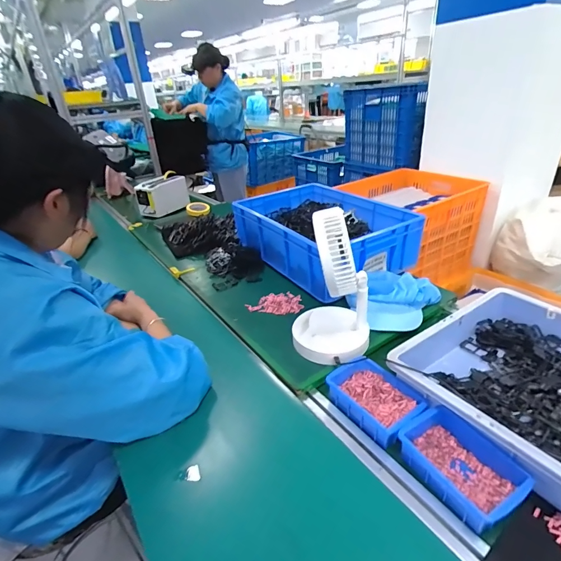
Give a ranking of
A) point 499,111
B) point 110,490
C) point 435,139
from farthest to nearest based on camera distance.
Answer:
point 435,139
point 499,111
point 110,490

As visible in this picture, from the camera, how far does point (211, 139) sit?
216.8 cm

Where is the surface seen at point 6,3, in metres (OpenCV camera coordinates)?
(-0.939, -0.950, 1.212)

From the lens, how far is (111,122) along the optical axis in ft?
7.761

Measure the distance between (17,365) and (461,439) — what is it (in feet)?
2.057

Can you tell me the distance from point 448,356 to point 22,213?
0.762m

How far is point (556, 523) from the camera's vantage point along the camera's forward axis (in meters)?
0.437

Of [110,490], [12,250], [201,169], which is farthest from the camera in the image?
[201,169]

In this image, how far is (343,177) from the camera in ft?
7.205

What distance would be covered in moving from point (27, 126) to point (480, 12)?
4.918 ft

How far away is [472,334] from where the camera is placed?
29.47 inches

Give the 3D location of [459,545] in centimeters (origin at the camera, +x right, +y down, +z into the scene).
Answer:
(22.0, 32.5, 43.2)

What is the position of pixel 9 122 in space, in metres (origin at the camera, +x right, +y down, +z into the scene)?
(-0.289, -0.168, 0.377)

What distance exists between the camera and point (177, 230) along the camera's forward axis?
1262 millimetres

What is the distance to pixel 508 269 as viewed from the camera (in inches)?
60.58

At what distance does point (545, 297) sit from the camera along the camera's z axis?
1.419 metres

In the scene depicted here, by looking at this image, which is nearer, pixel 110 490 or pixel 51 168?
pixel 51 168

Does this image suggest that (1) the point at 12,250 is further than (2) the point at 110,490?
No

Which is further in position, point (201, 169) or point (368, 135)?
point (201, 169)

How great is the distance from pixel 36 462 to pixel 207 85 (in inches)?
77.85

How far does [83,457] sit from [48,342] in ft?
0.874

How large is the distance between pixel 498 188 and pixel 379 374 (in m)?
1.239

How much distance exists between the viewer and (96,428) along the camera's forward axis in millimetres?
527
